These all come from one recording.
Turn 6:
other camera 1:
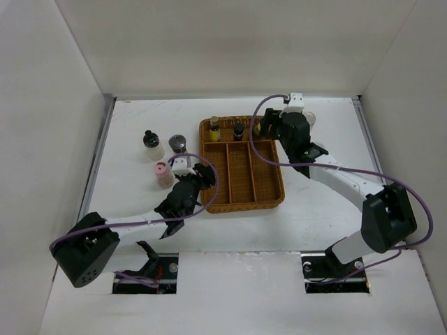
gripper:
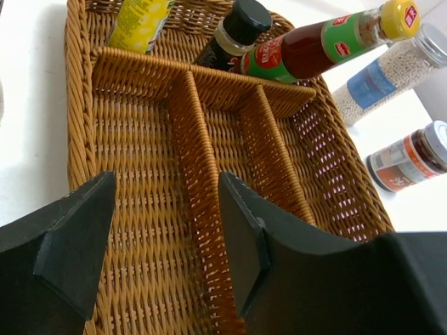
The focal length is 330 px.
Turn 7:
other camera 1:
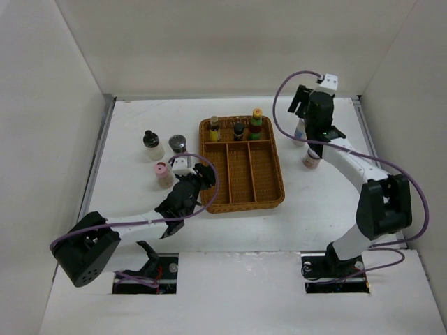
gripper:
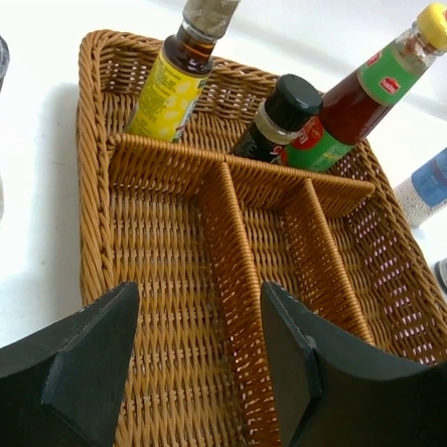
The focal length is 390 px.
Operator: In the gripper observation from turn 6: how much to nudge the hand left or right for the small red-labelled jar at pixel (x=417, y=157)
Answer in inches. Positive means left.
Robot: -11.9
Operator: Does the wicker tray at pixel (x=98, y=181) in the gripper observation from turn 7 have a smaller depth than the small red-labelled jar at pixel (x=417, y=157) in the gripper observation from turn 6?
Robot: Yes.
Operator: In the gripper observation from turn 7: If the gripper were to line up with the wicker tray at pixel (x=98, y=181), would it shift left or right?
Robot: left
